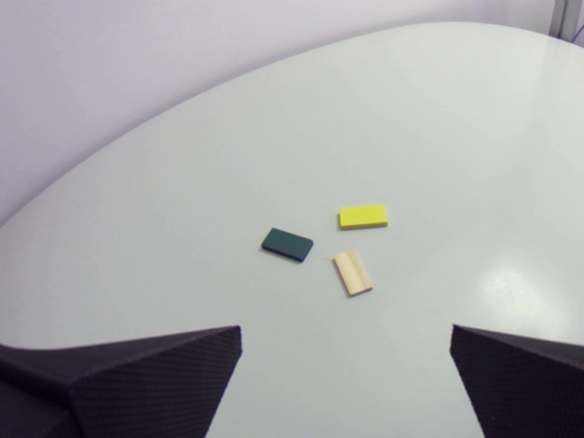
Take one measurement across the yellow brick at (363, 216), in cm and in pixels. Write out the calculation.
Actual size ≈ 4.3 cm
Edges: (338, 218), (386, 215)
Size in the image = √((386 - 338)² + (218 - 215)²) = 48 px
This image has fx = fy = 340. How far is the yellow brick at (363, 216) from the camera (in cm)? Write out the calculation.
Distance from the camera = focal length · actual size / size in the image = 340 · 4.3 / 48 = 30.5 cm
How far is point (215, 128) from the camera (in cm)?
42.9
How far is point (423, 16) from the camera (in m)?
0.673
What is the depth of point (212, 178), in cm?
36.3
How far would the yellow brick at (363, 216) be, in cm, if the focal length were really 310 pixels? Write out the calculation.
Distance from the camera = focal length · actual size / size in the image = 310 · 4.3 / 48 = 27.8 cm
